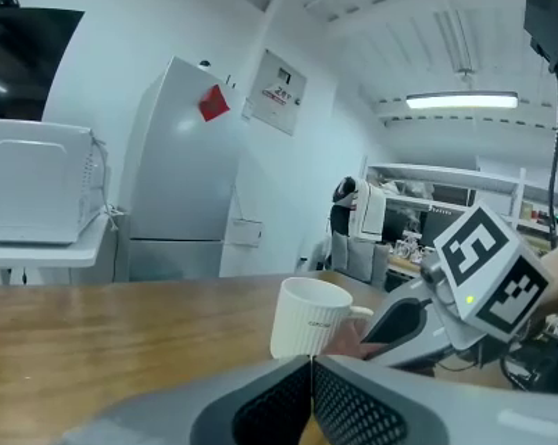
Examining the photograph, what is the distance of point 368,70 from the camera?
2.187m

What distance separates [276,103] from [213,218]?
3.716 ft

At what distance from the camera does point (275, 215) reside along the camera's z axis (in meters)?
1.881

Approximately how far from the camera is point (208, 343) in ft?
0.798

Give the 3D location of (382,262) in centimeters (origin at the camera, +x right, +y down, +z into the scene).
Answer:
(76.0, 28.8, 140.2)

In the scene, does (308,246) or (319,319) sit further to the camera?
(308,246)

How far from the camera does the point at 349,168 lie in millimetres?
2593

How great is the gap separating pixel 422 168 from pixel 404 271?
158.7 centimetres

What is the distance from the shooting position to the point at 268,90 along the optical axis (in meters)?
1.576

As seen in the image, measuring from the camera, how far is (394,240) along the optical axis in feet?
6.681

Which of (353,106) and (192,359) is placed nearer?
(192,359)

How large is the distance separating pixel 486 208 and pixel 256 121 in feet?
5.544

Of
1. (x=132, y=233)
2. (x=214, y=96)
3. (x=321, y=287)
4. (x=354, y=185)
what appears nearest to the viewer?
(x=321, y=287)

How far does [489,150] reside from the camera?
2061 mm

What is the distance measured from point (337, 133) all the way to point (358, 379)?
103.31 inches

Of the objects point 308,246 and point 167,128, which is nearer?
point 167,128

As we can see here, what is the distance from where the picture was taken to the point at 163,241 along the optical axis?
97.3 centimetres

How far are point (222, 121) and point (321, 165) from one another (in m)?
1.301

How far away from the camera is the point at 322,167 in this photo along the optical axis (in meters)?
2.167

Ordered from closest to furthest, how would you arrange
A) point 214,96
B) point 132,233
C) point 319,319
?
1. point 319,319
2. point 132,233
3. point 214,96

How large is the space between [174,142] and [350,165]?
2.220 m

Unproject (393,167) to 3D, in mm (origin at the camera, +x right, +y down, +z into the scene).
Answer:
(1496, -776, 2518)

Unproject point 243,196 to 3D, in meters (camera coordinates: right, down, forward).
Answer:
(-0.275, -0.206, 1.637)
